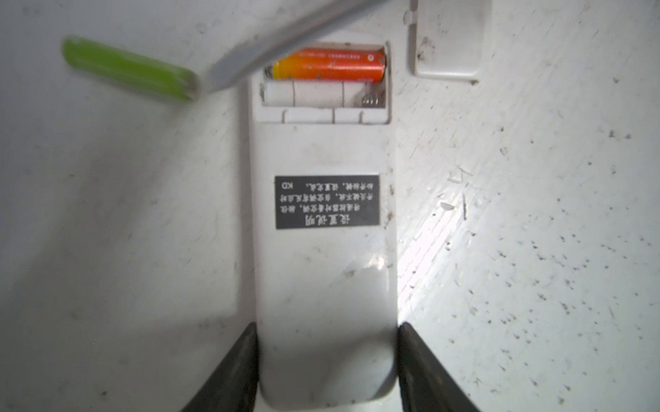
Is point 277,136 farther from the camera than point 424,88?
No

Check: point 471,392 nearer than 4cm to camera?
No

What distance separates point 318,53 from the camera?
8.4cm

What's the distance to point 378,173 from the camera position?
8.5cm

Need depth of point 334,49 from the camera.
8.6cm

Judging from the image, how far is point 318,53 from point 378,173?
4.6cm

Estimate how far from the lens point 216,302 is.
9.5cm

